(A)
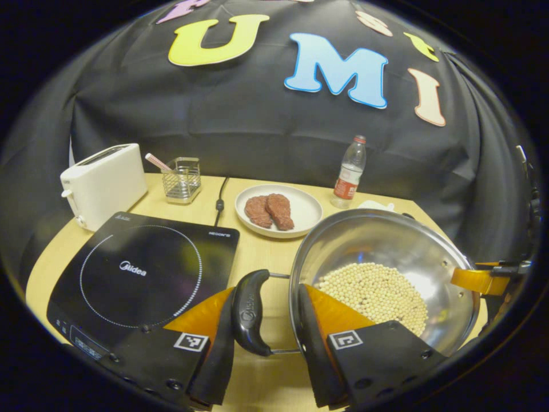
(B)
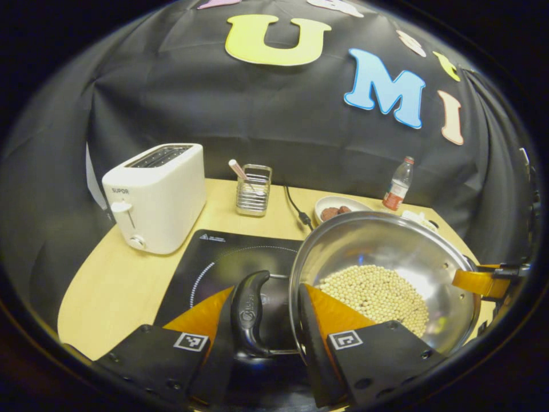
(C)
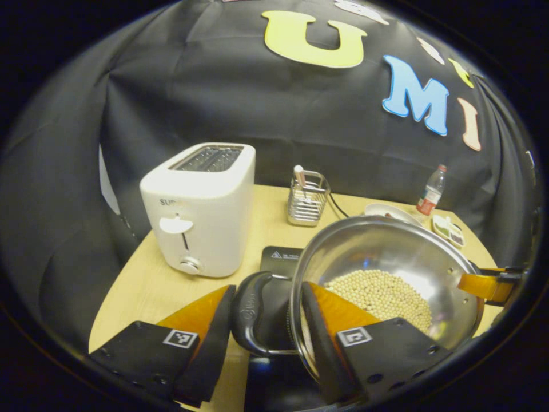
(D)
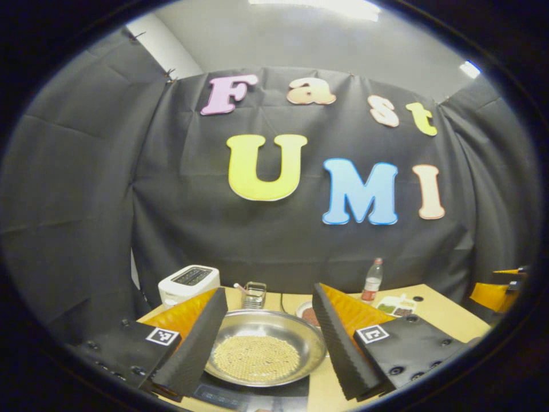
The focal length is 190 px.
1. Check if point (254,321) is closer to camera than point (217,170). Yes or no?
Yes.
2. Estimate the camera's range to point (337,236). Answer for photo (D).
Around 78 centimeters.
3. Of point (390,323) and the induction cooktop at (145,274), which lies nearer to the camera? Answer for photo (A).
Point (390,323) is nearer the lens.
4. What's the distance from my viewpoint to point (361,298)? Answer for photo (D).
It's about 62 centimeters away.
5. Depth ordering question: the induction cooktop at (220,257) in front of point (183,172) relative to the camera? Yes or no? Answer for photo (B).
Yes.
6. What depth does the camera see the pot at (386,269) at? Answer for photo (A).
22 centimeters or so.
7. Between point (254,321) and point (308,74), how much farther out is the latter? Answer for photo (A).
Point (308,74) is farther by 36 centimeters.
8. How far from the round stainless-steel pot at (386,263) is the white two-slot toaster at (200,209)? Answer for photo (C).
About 28 centimeters.
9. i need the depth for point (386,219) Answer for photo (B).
It's 23 centimeters away.
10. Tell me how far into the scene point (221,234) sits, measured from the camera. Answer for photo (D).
About 80 centimeters.
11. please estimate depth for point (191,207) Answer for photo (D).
Maybe 80 centimeters.
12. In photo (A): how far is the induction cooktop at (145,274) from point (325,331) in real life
~24 centimeters
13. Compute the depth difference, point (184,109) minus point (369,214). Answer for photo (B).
It's 22 centimeters deeper.
